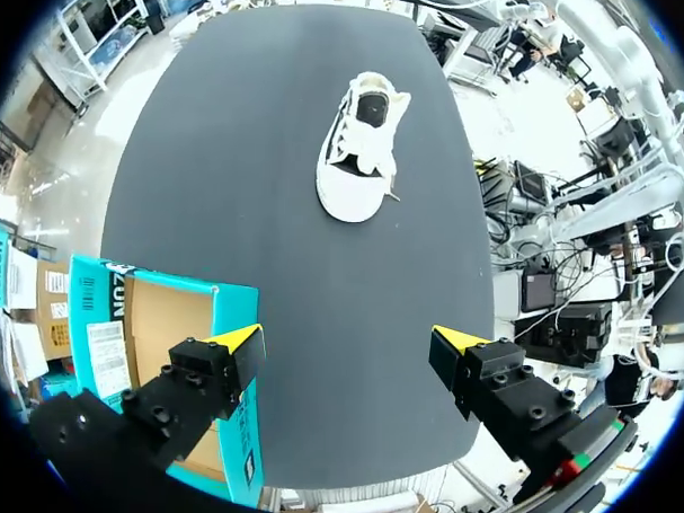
Seen from the camera, the spot at [506, 251] lies at a depth of 105 centimetres.
The 3D distance between the spot at [506, 251] and the spot at [454, 434] comes to 106 centimetres.
The spot at [292, 447] and the spot at [242, 427] sit about 13 centimetres from each other.
Between the spot at [454, 434] and the spot at [460, 88], the one lying at greater depth is the spot at [460, 88].
From the camera's viewpoint, the farther of the spot at [441, 198] and the spot at [198, 321] is the spot at [441, 198].
The spot at [242, 427] lies at roughly 20 centimetres from the camera.
The photo places the spot at [292, 447] at a depth of 27 centimetres.
The vector from the spot at [460, 88] to the spot at [198, 321] has a length of 214 centimetres.
